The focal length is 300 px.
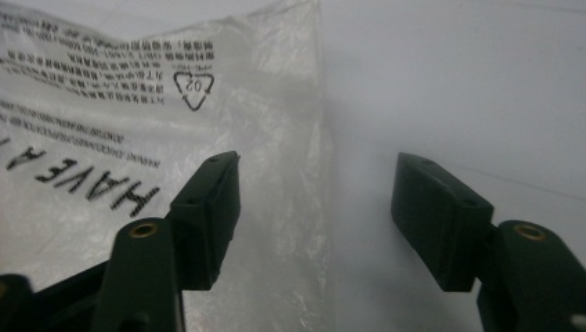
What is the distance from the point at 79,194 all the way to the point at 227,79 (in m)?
0.077

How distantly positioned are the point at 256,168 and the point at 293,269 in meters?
0.037

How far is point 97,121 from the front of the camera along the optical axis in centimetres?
13.4

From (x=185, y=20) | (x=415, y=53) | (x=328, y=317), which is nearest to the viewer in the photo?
(x=328, y=317)

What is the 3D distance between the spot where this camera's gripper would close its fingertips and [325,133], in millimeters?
21

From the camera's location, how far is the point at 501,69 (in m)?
0.125

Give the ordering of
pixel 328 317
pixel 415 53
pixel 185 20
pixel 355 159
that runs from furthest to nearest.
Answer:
1. pixel 185 20
2. pixel 415 53
3. pixel 355 159
4. pixel 328 317

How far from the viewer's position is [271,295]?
0.097 m

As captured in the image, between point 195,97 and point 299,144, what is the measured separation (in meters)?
0.049

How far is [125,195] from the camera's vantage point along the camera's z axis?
0.388ft

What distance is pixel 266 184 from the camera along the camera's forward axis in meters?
0.107

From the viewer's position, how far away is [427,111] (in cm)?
11.9

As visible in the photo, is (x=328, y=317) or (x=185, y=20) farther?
(x=185, y=20)

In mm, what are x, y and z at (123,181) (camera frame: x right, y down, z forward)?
(-69, 7, 123)

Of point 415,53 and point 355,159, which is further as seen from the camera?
point 415,53

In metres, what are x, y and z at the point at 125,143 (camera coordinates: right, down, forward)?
(-0.073, -0.010, 0.130)

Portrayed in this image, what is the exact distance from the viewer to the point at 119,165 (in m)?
0.127

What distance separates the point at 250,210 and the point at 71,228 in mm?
76

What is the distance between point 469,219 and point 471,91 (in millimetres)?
76

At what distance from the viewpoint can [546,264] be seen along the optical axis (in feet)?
0.188

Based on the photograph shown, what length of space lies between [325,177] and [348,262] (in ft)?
0.103

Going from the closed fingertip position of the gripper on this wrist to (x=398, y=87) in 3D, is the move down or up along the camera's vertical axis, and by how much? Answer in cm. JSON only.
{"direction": "up", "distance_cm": 4.0}

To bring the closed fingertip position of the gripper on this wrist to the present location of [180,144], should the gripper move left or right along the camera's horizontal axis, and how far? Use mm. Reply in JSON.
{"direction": "left", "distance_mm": 50}

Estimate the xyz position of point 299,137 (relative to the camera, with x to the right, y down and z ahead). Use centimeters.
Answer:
(0.3, -1.1, 11.9)

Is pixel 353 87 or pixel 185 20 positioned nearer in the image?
pixel 353 87

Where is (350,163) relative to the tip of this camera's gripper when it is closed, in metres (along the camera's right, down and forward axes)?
(0.013, -0.007, 0.001)

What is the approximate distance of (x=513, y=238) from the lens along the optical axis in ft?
0.210
